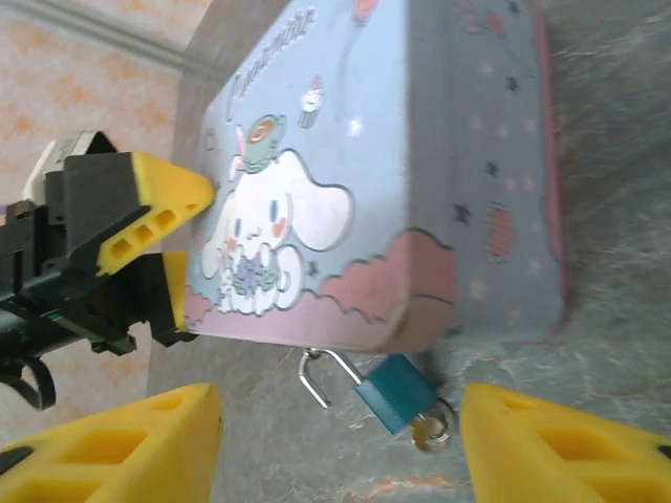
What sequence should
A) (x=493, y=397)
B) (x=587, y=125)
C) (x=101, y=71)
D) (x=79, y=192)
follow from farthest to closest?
1. (x=101, y=71)
2. (x=79, y=192)
3. (x=587, y=125)
4. (x=493, y=397)

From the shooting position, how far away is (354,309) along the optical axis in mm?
99

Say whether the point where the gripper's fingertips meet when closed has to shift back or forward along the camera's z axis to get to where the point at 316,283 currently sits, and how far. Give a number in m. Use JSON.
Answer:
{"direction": "forward", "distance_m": 0.022}

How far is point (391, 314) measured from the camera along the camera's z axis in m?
0.09

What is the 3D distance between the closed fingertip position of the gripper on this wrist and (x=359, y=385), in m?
0.08

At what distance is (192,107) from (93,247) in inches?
19.22

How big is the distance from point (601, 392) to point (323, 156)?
108mm

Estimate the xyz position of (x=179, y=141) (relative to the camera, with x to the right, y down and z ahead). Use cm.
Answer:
(-25.0, -16.6, 63.8)

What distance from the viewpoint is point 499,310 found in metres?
0.11

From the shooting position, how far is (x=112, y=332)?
216 mm

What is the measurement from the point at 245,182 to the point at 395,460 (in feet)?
0.46

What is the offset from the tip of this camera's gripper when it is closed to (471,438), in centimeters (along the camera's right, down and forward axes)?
(2.8, 0.6, -0.6)

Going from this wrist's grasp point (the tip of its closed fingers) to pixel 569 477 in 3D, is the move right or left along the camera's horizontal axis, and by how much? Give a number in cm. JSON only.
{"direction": "right", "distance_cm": 3.2}

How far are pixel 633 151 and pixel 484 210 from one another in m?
0.06

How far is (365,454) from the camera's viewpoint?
0.20m

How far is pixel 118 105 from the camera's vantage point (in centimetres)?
69.3

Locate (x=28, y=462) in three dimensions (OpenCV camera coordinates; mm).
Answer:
(-47, 32, 61)

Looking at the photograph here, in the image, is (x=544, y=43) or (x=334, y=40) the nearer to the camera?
(x=334, y=40)

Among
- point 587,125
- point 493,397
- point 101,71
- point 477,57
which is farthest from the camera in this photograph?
point 101,71

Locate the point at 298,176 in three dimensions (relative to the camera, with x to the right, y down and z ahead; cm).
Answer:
(-1.3, -2.3, 13.1)

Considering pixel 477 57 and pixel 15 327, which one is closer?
pixel 477 57

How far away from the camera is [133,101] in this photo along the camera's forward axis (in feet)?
2.32

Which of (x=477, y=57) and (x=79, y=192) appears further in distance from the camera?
(x=79, y=192)

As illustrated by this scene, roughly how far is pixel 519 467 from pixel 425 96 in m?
0.08

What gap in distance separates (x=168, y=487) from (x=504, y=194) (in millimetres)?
100

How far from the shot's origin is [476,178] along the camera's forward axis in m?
0.10

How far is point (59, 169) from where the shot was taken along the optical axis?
0.757 feet
